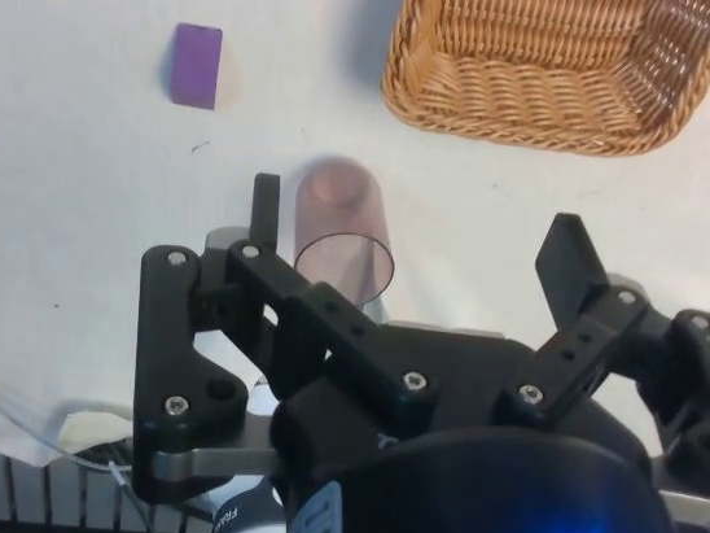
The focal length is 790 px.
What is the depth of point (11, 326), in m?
0.708
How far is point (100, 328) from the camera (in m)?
0.712
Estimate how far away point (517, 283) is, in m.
0.673
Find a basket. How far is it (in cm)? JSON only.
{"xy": [584, 77], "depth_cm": 51.8}
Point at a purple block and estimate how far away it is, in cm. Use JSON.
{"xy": [196, 65], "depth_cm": 51.0}
